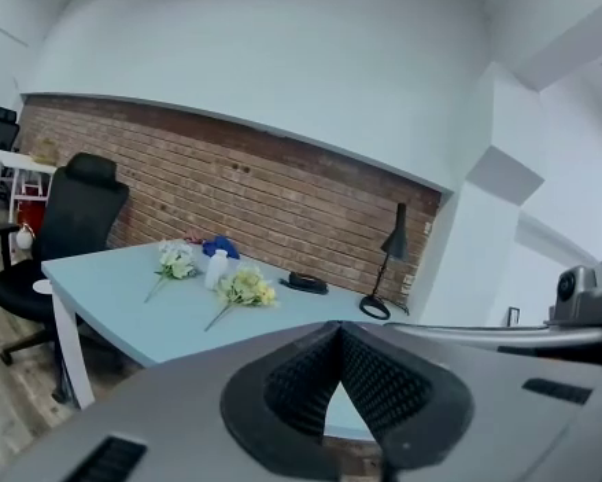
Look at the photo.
In camera coordinates, the spot at pixel (298,378) has a depth of 0.077 m.
The camera depth at the spot at pixel (524,238) is 0.869 m.
In camera coordinates, the spot at pixel (240,230) has a depth of 1.118 m.
